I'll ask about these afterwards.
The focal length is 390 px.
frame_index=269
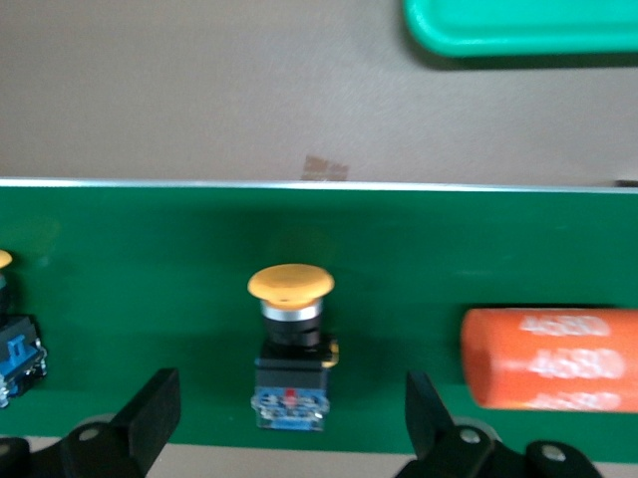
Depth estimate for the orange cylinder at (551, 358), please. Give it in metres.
Approx. 0.164 m.

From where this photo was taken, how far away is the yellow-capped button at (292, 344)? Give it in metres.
Approx. 0.182 m.

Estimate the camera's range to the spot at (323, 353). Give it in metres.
Approx. 0.182 m.

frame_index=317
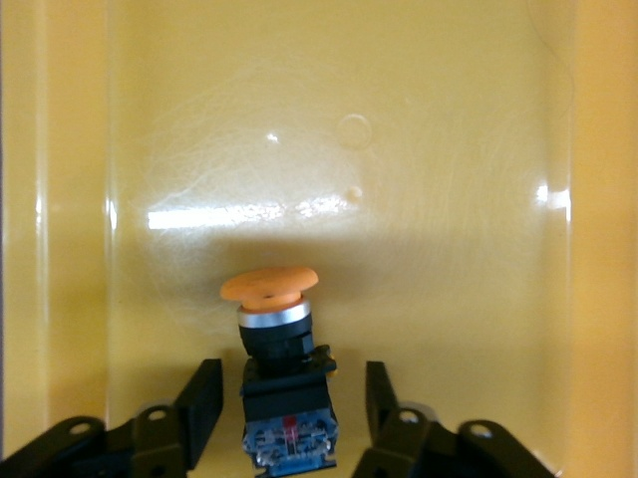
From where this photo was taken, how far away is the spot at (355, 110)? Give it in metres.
Approx. 0.176 m.

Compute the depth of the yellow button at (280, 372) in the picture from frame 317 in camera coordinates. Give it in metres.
Approx. 0.151 m.

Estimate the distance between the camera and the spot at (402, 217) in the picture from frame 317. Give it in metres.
Approx. 0.179 m.

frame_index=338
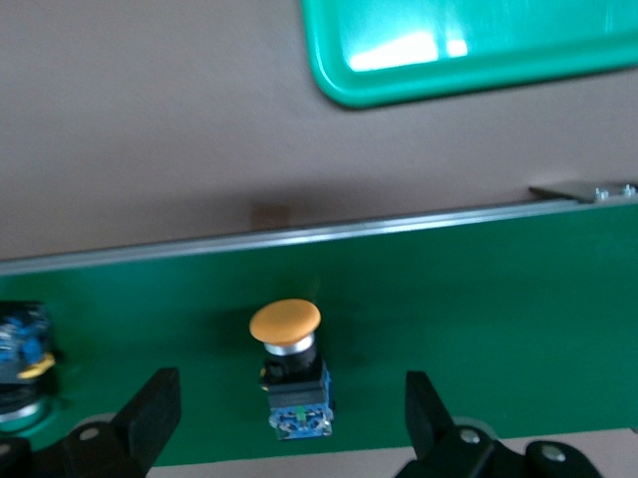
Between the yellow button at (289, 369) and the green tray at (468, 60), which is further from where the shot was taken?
The green tray.

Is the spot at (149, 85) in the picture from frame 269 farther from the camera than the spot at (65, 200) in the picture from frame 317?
Yep.

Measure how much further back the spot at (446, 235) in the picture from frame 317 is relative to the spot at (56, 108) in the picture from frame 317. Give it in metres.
Approx. 0.034 m.

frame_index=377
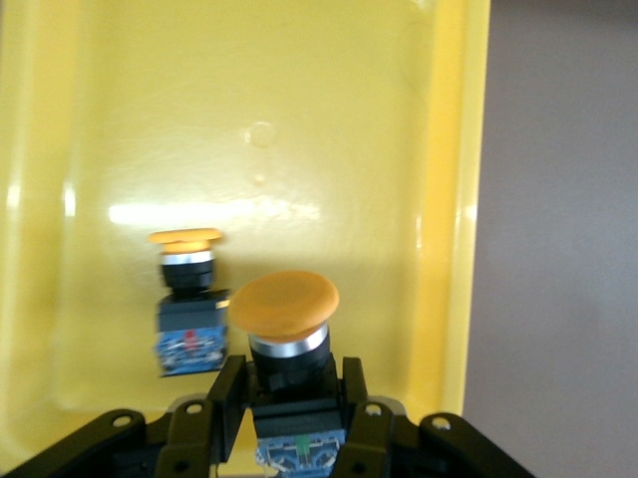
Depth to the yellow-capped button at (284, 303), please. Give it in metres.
Approx. 0.142 m.

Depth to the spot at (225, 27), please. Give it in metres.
Approx. 0.234 m.

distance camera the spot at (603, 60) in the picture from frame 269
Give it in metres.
Approx. 0.233 m.

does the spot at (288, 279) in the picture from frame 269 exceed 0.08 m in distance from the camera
Yep.

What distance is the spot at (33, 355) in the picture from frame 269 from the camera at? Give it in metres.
Approx. 0.206 m.

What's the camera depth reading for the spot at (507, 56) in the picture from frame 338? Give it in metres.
Approx. 0.249 m.

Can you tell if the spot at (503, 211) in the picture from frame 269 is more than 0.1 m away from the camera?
Yep.

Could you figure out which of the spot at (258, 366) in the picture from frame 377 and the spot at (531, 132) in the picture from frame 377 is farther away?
The spot at (531, 132) in the picture from frame 377.

